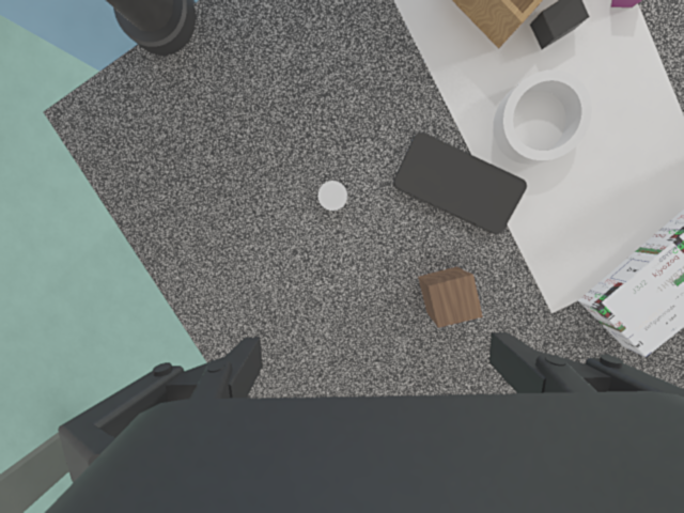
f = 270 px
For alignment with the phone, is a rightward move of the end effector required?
Yes.
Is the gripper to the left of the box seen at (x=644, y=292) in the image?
Yes.
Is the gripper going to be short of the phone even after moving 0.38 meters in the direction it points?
No.
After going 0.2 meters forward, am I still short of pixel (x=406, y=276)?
Yes.
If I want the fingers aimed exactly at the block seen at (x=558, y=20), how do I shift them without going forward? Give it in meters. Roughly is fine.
0.22 meters to the right, 0.25 meters up.
